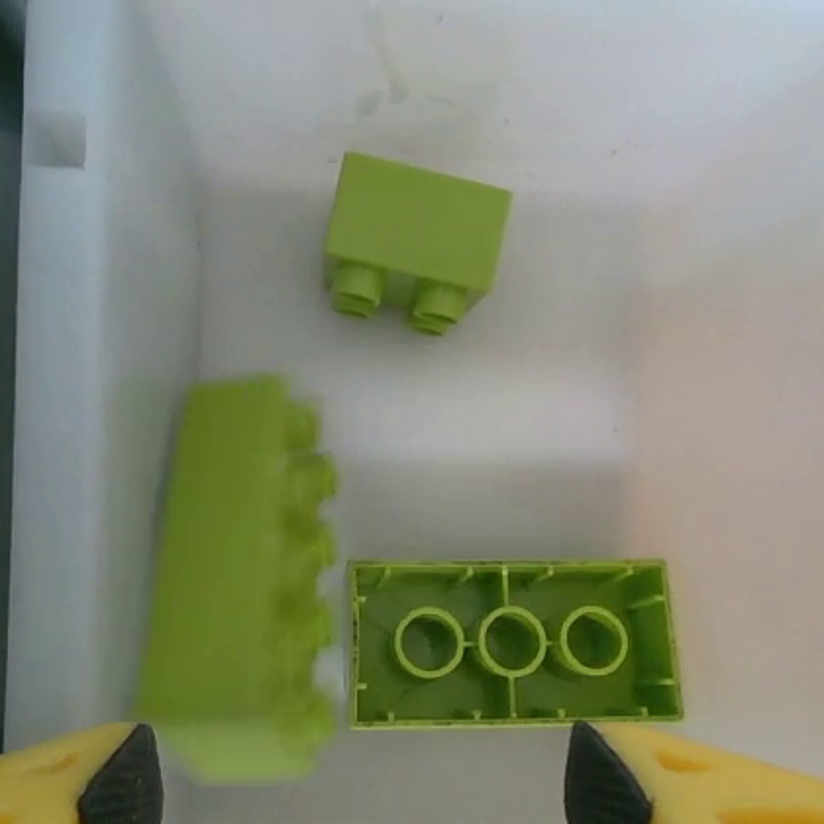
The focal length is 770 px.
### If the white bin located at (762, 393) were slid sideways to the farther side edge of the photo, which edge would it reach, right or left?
left

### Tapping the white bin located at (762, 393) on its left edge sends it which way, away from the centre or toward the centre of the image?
away from the centre

